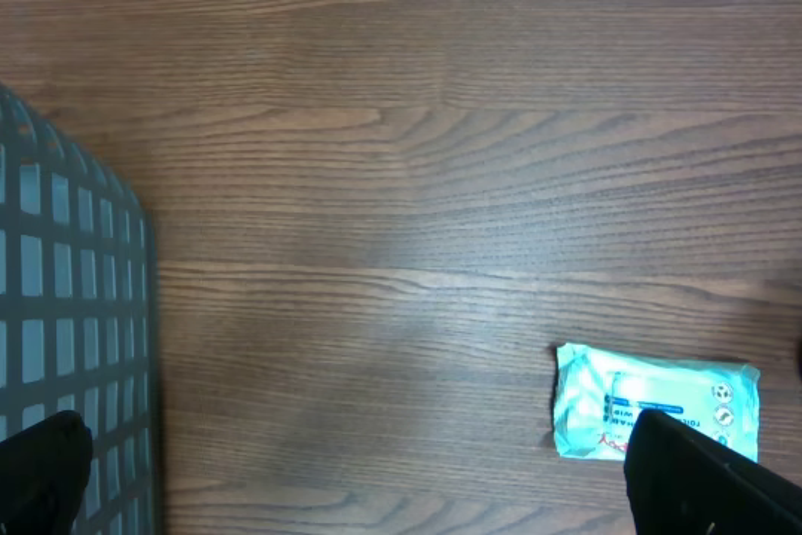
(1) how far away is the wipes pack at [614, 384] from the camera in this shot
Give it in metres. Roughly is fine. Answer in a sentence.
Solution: The distance from the camera to the wipes pack is 0.31 m.
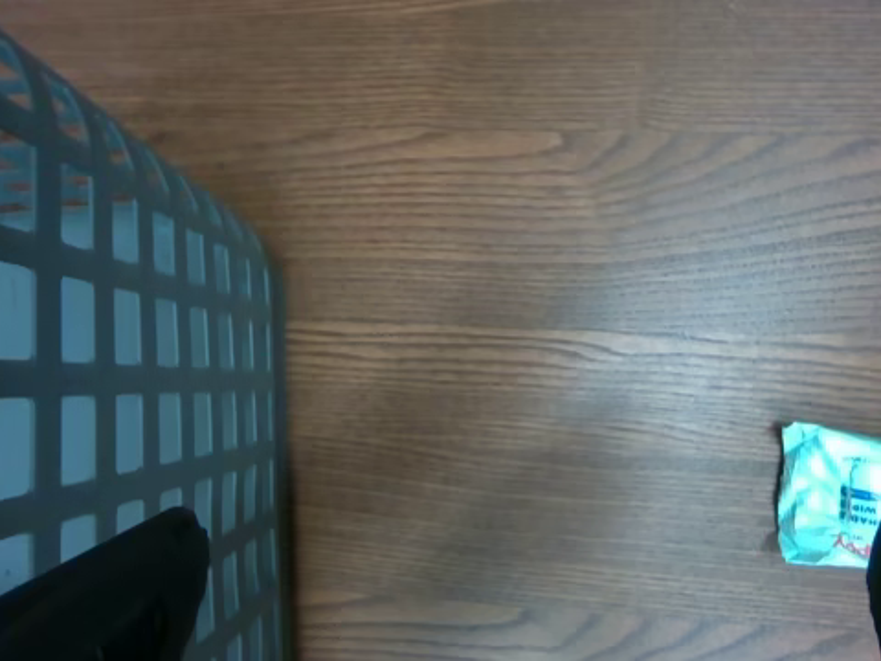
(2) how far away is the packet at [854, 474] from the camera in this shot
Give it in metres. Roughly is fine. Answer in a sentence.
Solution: The distance from the camera to the packet at [854, 474] is 0.31 m.
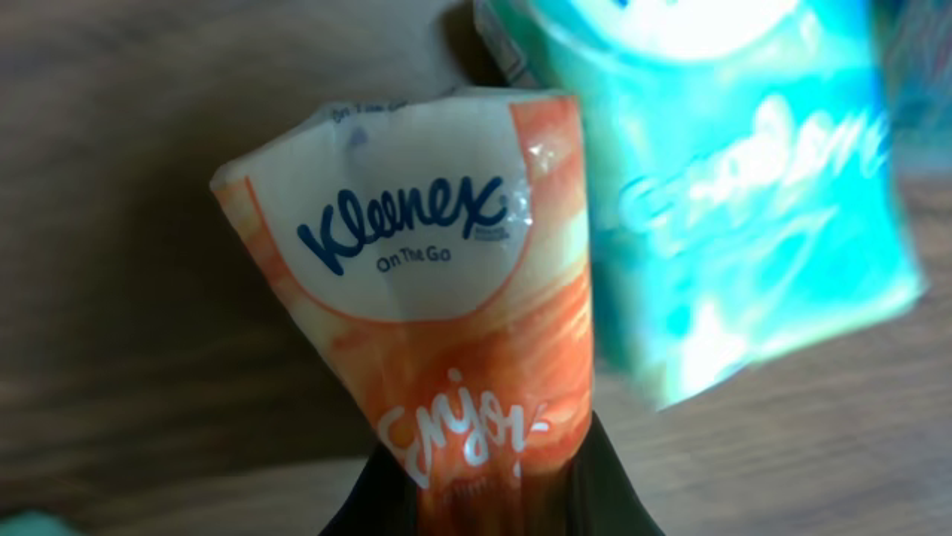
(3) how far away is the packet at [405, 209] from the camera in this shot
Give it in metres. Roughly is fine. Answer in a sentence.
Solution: The distance from the camera to the packet at [405, 209] is 0.06 m.
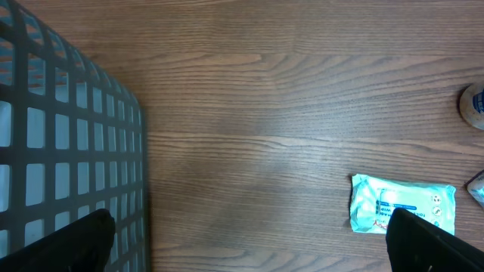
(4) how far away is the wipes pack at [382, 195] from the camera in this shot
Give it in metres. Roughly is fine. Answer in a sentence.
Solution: The distance from the camera to the wipes pack at [382, 195] is 0.31 m.
